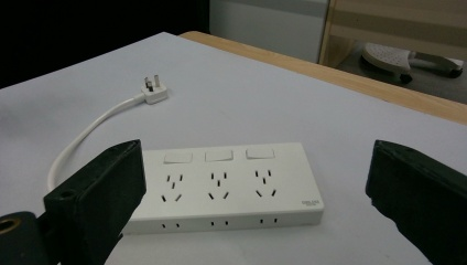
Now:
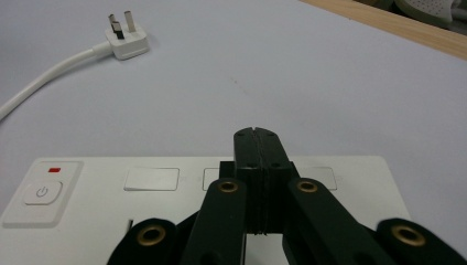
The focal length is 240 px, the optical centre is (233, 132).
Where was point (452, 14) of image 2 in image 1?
[409, 63]
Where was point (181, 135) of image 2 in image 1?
[191, 143]
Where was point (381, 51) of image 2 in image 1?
[315, 91]
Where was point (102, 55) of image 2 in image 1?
[139, 102]
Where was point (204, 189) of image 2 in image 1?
[206, 161]
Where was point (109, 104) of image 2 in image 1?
[146, 129]
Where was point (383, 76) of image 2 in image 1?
[314, 106]
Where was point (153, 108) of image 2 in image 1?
[173, 130]
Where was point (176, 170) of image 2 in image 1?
[190, 154]
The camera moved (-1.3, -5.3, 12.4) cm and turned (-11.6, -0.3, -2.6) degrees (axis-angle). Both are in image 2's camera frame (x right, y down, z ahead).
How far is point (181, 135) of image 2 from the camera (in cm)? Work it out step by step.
In image 1: (191, 143)
Lens distortion: small
Without the rotation = (191, 143) rotated by (11.6, 0.3, 2.6) degrees = (192, 92)
Disparity in y = 92 - 135 = -43 px
Pixels from centre = 92 - 132 = -40 px
Depth = (focal length * move down - pixels from centre * move ahead) / disparity = (240 * (-5.3) - (-40) * 12.4) / (-43) = (-1272 - (-496)) / (-43) = -776 / (-43) = 18.0 cm
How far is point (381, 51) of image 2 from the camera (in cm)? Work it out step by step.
In image 1: (315, 91)
Lens distortion: small
Without the rotation = (315, 91) rotated by (11.6, 0.3, 2.6) degrees = (324, 42)
Disparity in x = 324 - 381 = -57 px
Pixels from centre = 324 - 233 = 91 px
Depth = (focal length * move right - pixels from centre * move ahead) / disparity = (240 * (-1.3) - 91 * 12.4) / (-57) = (-312 - 1128.4) / (-57) = -1440.4 / (-57) = 25.3 cm
